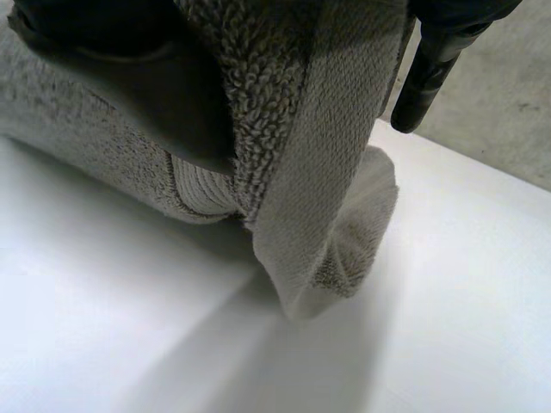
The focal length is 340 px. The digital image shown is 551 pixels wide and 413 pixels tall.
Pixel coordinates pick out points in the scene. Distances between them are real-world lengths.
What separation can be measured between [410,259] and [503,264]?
0.337 feet

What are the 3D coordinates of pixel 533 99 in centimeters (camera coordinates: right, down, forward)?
(41.3, -16.5, 53.2)

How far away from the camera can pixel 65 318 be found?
0.176 m

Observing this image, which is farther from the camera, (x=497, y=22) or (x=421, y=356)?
(x=497, y=22)

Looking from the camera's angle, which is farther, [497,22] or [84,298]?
[497,22]

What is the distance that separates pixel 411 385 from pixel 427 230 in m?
0.177

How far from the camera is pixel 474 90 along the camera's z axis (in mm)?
568

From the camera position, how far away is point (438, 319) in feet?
0.773

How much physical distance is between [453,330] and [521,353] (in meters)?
0.048

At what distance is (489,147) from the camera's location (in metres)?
0.586

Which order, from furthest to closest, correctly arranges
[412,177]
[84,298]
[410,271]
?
1. [412,177]
2. [410,271]
3. [84,298]

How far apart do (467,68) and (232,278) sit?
22.16 inches

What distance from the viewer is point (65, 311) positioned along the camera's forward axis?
0.585ft

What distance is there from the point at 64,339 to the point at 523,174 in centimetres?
68.1

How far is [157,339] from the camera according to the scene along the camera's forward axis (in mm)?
178

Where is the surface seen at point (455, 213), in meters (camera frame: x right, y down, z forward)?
(0.205, 0.011, 0.377)

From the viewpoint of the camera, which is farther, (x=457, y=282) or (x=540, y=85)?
(x=540, y=85)

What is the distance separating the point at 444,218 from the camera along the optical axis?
362 mm

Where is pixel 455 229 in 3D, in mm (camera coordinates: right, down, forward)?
(187, 26, 346)

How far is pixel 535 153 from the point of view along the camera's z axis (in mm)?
556

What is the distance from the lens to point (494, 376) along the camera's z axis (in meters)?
0.209

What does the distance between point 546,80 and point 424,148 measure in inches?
7.76

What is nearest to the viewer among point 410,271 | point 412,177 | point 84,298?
point 84,298
